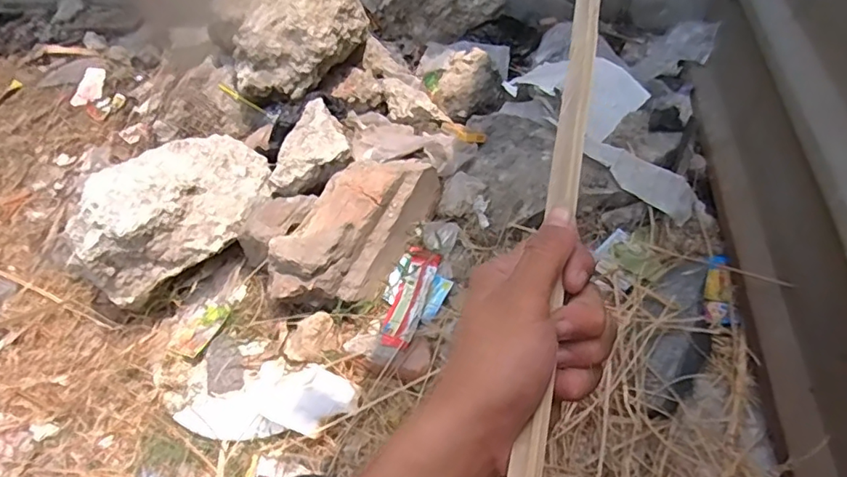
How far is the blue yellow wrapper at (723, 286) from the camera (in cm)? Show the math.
Endpoints: (713, 255), (726, 327)
Physical size ~ 12.5 cm
Apparent size = sqrt((726 - 713)**2 + (327 - 255)**2) = 73 px
Focal length ~ 550 px
Depth = focal length * physical size / apparent size = 550 * 12.5 / 73 = 94.2 cm
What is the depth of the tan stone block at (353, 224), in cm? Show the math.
Endpoints: (428, 163), (291, 302)
Physical size ~ 35.1 cm
Apparent size = sqrt((428 - 291)**2 + (302 - 163)**2) = 195 px
Depth = focal length * physical size / apparent size = 550 * 35.1 / 195 = 99.0 cm
